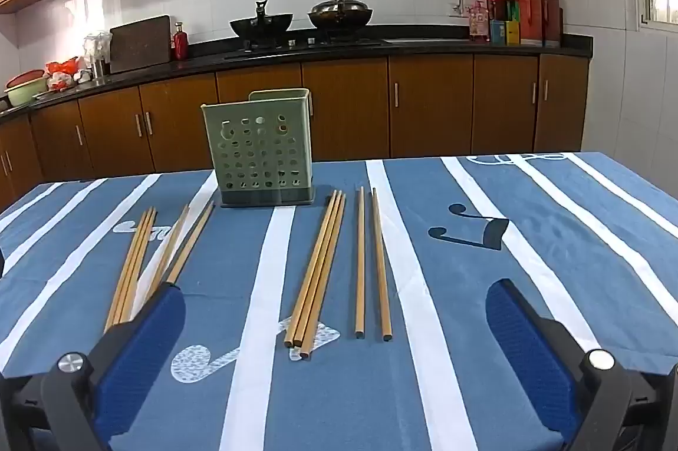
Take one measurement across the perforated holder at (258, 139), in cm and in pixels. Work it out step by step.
Real span ≈ 13.0 cm
Opposite edges: (211, 152), (310, 145)
Span in the image = √((310 − 211)² + (152 − 145)²) = 99 px
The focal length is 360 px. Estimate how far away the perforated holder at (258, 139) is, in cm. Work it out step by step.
Distance = focal length × real span / span in the image = 360 × 13.0 / 99 = 47.3 cm
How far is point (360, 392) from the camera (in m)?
0.218
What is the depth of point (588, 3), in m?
1.446
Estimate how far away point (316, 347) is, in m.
0.258
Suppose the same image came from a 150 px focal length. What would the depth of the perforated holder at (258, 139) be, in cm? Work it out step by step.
Distance = focal length × real span / span in the image = 150 × 13.0 / 99 = 19.7 cm
